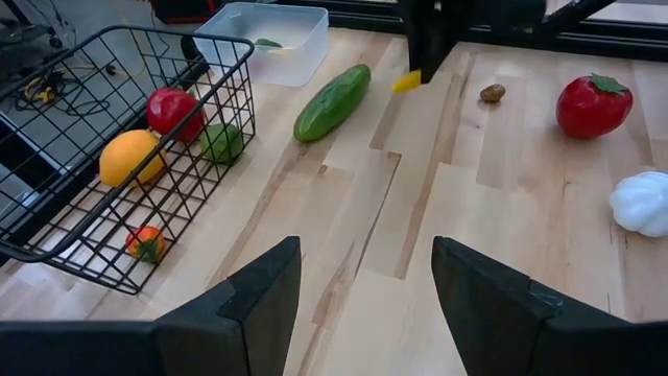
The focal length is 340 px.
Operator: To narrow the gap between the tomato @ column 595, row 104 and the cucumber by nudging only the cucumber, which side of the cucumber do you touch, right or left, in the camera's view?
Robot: left
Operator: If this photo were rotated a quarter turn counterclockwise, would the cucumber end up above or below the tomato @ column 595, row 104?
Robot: below
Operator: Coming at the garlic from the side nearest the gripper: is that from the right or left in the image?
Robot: left
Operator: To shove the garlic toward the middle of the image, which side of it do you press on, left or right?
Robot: right
